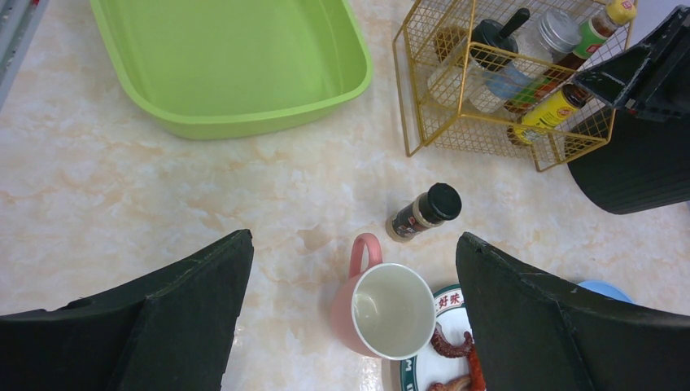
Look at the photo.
Could you estimate the x, y, z coordinates of the mug relative to the camera? I'd like them in cm, and the axes are x right, y down, z forward.
=> (3.4, 12.1, 38.1)
Give the black-lidded jar's coordinates in the camera frame, in cm, with axes x right, y down, z forward.
=> (8.6, 1.3, 35.9)
